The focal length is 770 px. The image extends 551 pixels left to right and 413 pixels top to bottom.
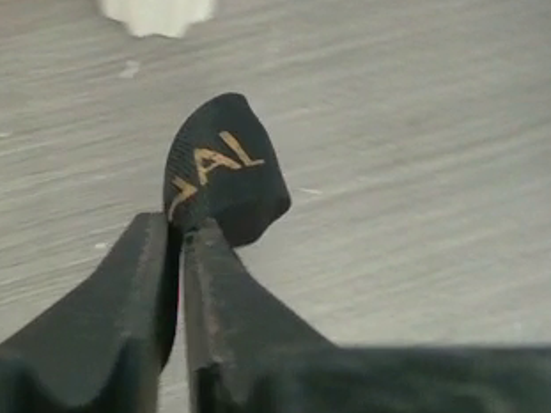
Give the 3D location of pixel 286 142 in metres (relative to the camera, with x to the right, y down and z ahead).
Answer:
(0.005, -0.040, 0.481)

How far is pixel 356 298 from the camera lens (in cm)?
47.2

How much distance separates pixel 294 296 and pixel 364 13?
0.19 metres

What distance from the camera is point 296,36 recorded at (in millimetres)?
495

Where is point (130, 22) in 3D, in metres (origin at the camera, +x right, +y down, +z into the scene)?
(-0.089, -0.113, 0.456)

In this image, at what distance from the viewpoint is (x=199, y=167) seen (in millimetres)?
165

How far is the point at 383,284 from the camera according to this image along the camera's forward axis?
0.48m

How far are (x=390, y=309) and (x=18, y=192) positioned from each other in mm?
233

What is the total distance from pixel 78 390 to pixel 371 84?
448 mm

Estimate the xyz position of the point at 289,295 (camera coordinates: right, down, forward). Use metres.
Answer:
(0.007, 0.052, 0.465)

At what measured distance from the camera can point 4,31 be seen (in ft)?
1.51

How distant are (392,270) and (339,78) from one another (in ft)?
0.41

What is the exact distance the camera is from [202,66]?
0.48 meters

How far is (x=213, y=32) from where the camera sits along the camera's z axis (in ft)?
1.59

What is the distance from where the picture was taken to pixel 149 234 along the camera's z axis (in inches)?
5.15

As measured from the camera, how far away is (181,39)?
48.1 centimetres

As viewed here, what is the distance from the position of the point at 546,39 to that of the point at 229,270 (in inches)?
18.41

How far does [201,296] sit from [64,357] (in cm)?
2.5
